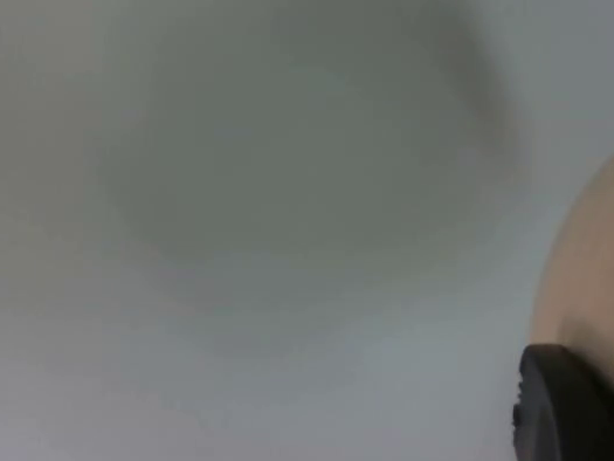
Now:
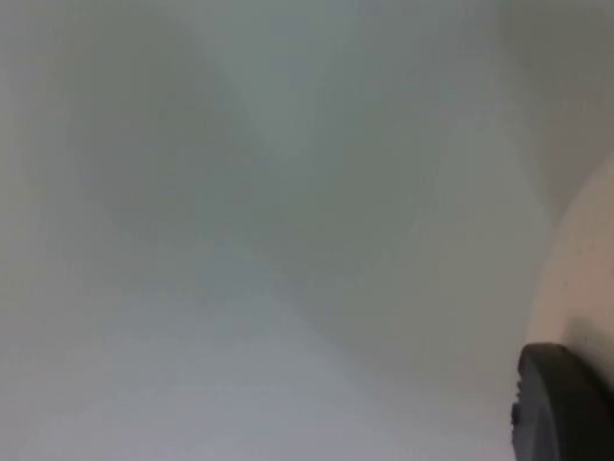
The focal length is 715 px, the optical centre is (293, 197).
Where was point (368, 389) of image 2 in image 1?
out of view
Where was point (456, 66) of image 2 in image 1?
[422, 218]
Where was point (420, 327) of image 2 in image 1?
[378, 427]
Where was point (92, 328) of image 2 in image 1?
[97, 429]
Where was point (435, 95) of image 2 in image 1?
[405, 240]
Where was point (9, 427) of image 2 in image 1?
out of view
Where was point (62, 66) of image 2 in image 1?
[93, 194]
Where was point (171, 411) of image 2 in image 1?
out of view
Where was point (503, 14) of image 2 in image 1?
[459, 182]
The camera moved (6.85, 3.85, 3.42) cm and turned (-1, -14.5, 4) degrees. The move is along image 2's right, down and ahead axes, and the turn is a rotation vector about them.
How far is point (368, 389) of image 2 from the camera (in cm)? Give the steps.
Match in image 1: out of view, so can't triangulate
Depth by eye ≈ 23.5 cm
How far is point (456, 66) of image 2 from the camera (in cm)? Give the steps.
Match in image 1: (422, 218)
Lens distortion: small
Corrected for the turn = (422, 218) rotated by (1, 14.5, -4) degrees = (623, 190)
Parallax in x = 623 − 456 = 167 px
Pixels from centre = 623 − 293 = 330 px
Depth = (focal length × move right − pixels from centre × move ahead) ÷ parallax = (715 × 6.85 − 330 × 3.42) ÷ 167 = (4897.75 − 1128.6) ÷ 167 = 3769.15 ÷ 167 = 22.6 cm
